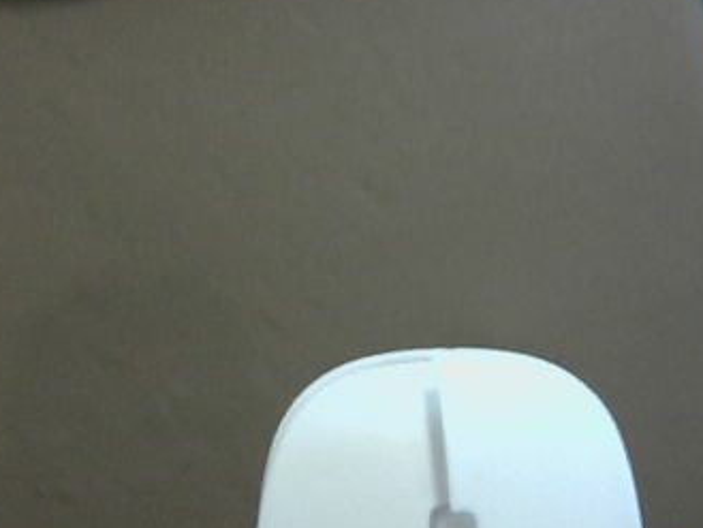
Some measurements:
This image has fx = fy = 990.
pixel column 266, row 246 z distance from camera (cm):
26.7
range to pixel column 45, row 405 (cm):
26.1
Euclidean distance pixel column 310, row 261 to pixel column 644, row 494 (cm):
10.9
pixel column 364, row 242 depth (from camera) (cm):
26.9
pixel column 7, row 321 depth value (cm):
26.2
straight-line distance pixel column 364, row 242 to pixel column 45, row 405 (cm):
9.3
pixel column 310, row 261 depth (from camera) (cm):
26.8
